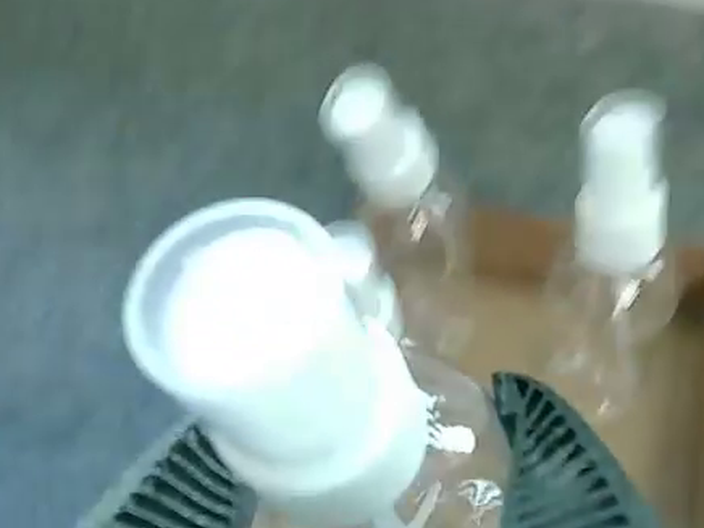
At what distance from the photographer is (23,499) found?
12.42 inches

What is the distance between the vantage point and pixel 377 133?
0.191 m

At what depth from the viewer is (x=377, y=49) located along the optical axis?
0.405 meters

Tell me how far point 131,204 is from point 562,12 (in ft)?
0.831

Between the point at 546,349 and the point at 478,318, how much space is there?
0.032 meters

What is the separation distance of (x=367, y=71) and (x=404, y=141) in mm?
208

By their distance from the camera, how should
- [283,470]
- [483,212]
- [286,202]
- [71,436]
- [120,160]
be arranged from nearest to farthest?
[283,470]
[483,212]
[71,436]
[286,202]
[120,160]

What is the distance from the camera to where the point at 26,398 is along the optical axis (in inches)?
13.33

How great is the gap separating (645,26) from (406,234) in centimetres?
22.8

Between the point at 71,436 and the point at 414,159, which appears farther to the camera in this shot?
the point at 71,436

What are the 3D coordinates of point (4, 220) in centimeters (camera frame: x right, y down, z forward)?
(-17.8, -2.3, 39.2)

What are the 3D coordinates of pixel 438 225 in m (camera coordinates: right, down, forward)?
(0.029, -0.013, 0.241)

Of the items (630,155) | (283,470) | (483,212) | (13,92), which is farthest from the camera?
(13,92)

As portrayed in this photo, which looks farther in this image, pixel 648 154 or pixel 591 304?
pixel 591 304

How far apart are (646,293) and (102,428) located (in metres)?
0.233

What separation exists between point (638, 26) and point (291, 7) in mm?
199

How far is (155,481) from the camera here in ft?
0.310

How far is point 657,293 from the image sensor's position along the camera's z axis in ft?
0.705

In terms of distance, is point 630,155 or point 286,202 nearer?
point 630,155

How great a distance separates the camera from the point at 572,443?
99mm

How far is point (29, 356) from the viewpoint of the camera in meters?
0.349

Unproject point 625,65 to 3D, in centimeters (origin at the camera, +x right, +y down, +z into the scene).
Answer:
(14.3, -10.4, 36.8)

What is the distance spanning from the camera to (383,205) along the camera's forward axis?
226mm
